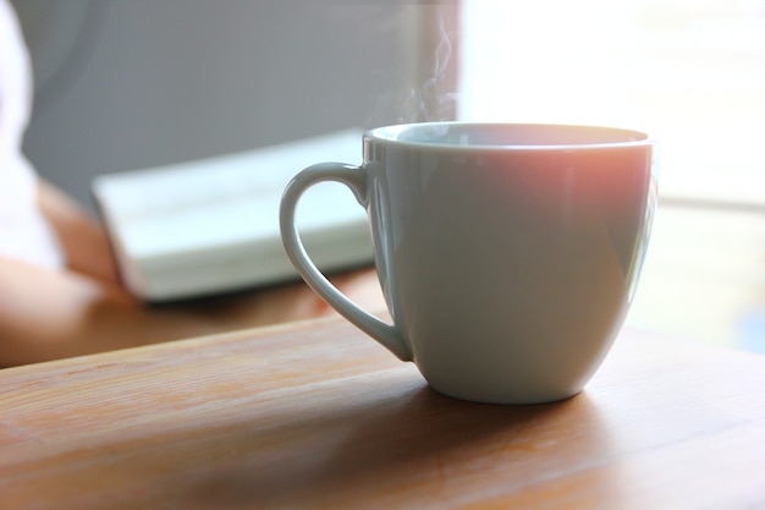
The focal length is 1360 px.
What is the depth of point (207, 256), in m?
0.827
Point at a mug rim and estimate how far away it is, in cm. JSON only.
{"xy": [423, 143], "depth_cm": 44.6}
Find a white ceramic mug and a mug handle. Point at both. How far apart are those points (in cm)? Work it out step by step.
White ceramic mug: pixel (496, 251), depth ≈ 43.5 cm
Mug handle: pixel (311, 268), depth ≈ 47.5 cm
Offset in the image plane ≈ 6.2 cm
Depth offset = 47.5 - 43.5 = 4.0 cm
Distance = sqrt(offset in the image plane^2 + depth offset^2) = sqrt(6.2^2 + 4.0^2) = 7.4 cm
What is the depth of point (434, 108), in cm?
64.5
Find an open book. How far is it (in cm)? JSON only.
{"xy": [229, 220], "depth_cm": 92.4}
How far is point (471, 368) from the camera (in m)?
0.456
